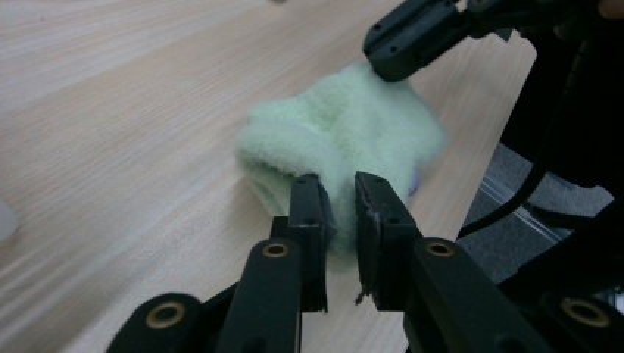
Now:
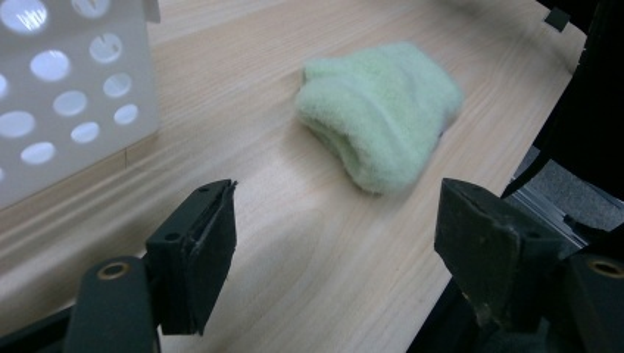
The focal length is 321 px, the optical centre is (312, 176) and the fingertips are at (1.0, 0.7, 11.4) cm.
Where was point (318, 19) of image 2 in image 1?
[243, 49]
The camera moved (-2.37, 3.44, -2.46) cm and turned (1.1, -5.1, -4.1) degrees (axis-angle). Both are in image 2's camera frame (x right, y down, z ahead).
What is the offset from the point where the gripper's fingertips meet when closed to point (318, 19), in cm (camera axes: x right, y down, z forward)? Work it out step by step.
Same point in image 1: (243, 49)
Lens distortion: small
Corrected for the turn = (243, 49) rotated by (-1.1, 5.1, 4.1) degrees = (282, 54)
Shift in x = 282 - 318 = -36 px
Pixels from centre = 282 - 312 = -30 px
Depth = (focal length * move right - pixels from centre * move ahead) / shift = (321 * (-2.37) - (-30) * (-2.46)) / (-36) = (-760.77 - 73.8) / (-36) = -834.57 / (-36) = 23.2 cm
Right of the camera = (x - centre x) * depth / focal length = (318 - 312) * 23.2 / 321 = 0.4 cm
Down from the camera = (y - centre y) * depth / focal length = (19 - 176) * 23.2 / 321 = -11.3 cm
From the fingertips = (right, down, depth) - fingertips = (0.4, -11.3, 23.2) - (1.0, 0.7, 11.4) = (-0.6, -12.0, 11.8) cm
If I closed now, would that point be between the fingertips? no
